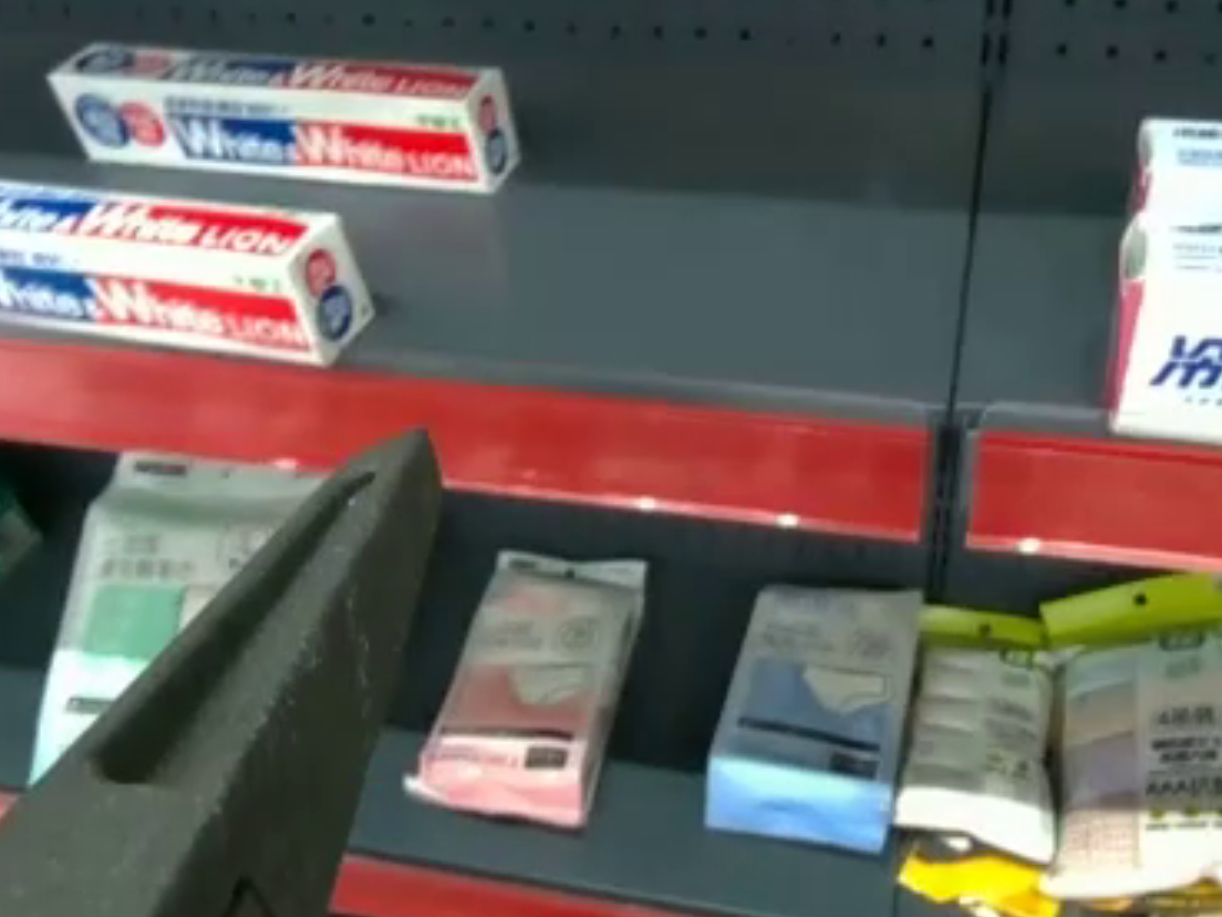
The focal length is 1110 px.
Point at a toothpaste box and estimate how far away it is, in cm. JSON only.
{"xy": [290, 117], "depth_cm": 48.4}
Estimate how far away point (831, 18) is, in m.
0.579
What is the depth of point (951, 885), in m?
0.688
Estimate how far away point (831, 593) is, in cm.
82.0
